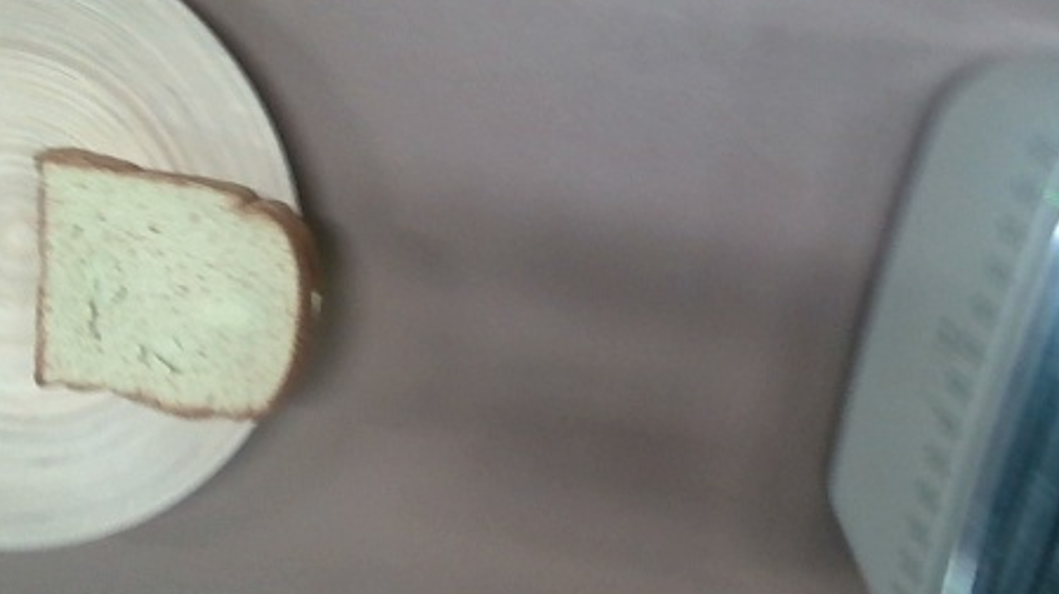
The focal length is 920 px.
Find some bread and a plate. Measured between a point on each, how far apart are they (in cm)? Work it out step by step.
Bread: at (178, 281), depth ≈ 43.8 cm
Plate: at (1, 36), depth ≈ 43.1 cm
Difference across the image ≈ 14.3 cm
Depth difference = 43.8 − 43.1 = 0.7 cm
Straight-line distance = √(difference across the image² + depth difference²) = √(14.3² + 0.7²) = 14.3 cm
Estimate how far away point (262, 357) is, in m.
0.427
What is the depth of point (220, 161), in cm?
43.1
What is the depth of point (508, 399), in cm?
46.6
